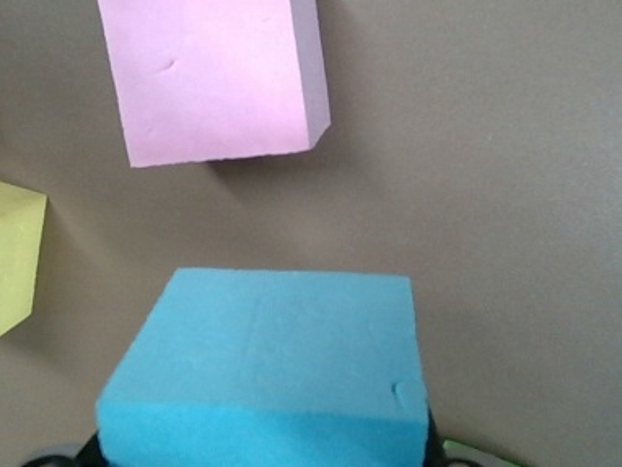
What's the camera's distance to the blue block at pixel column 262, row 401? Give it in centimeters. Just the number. 12.3
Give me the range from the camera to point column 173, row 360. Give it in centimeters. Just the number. 13.4
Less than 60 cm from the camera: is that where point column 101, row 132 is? Yes.
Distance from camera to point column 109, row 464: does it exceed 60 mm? Yes.
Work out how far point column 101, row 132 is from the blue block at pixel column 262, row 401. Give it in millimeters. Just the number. 178
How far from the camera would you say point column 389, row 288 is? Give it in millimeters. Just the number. 166
